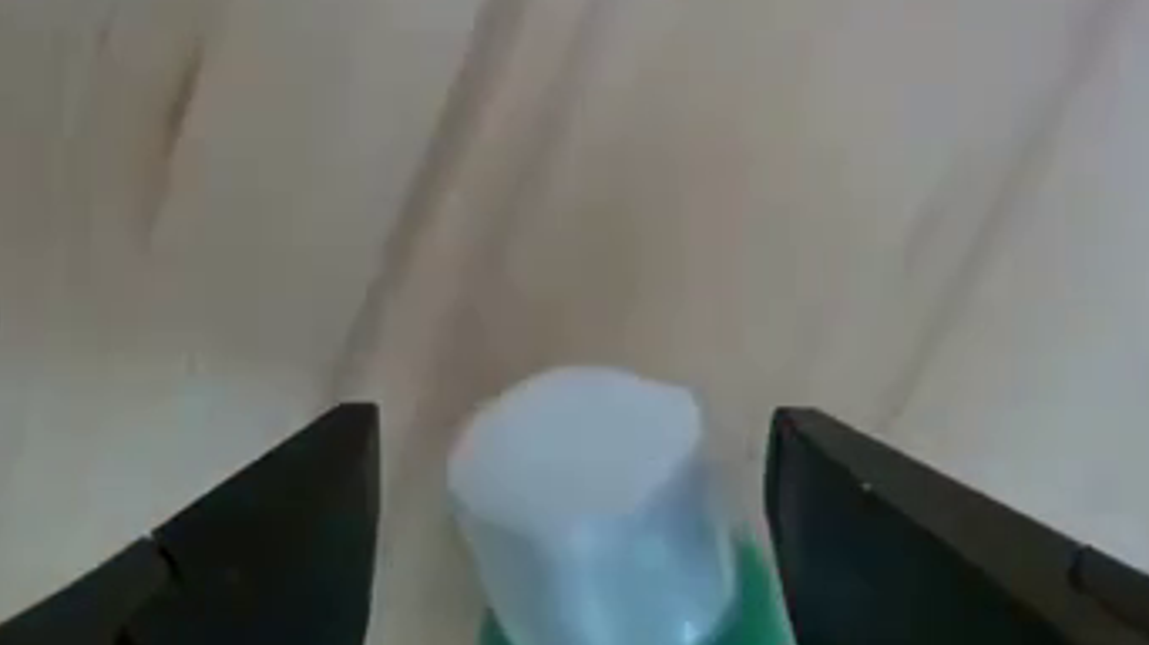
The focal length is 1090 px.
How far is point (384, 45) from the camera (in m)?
0.110
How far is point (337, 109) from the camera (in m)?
0.111
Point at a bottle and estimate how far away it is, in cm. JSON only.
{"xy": [633, 633], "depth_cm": 10.7}
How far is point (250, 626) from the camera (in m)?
0.066
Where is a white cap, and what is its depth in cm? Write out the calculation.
Location: (596, 532)
Edges: (476, 557), (718, 497)
Size in pixels = sqrt((718 - 476)**2 + (557 - 497)**2) = 249 px
Actual size ~ 2.5 cm
Depth = focal length * actual size / size in pixels = 1090 * 2.5 / 249 = 10.9 cm
